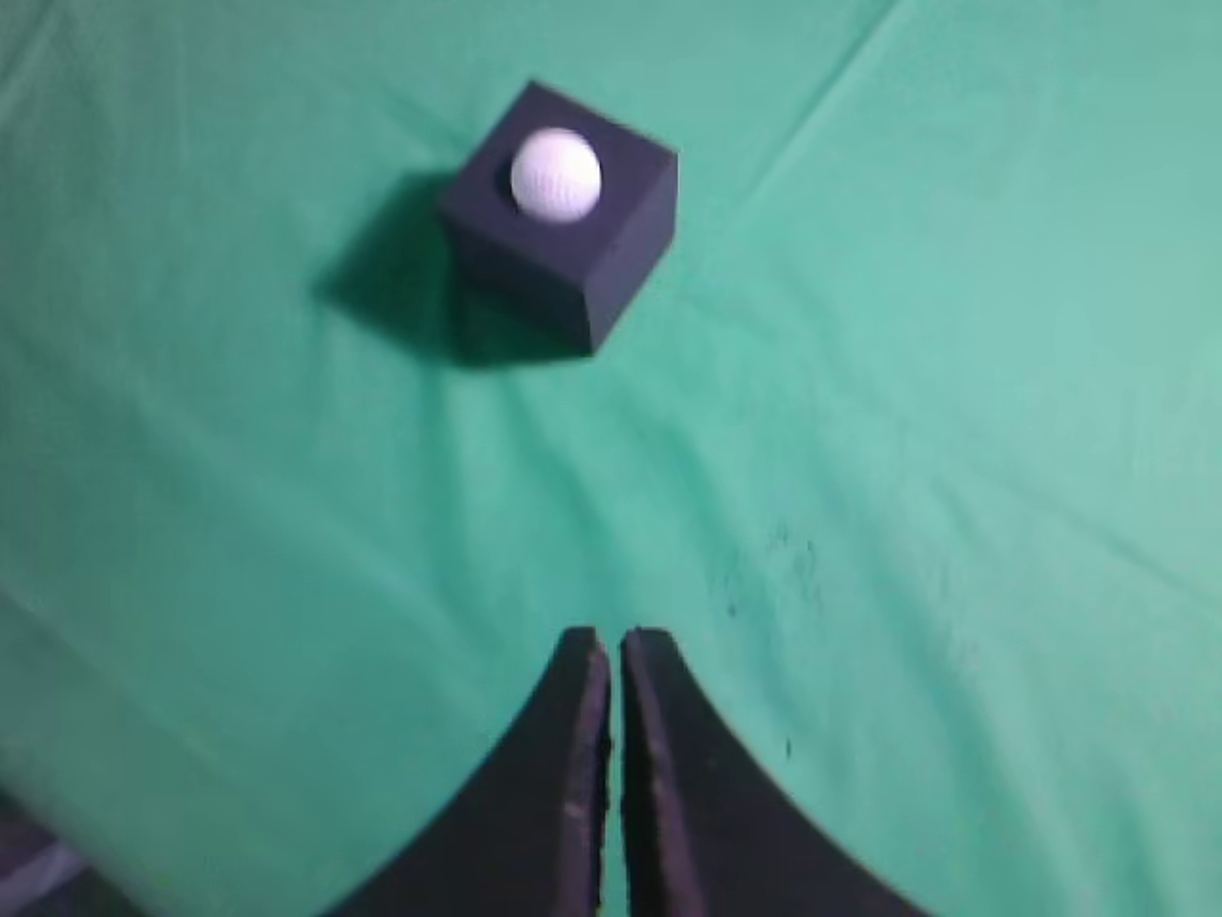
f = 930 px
The ball measures 40 mm across.
In camera coordinates, the ball has a depth of 417 mm.
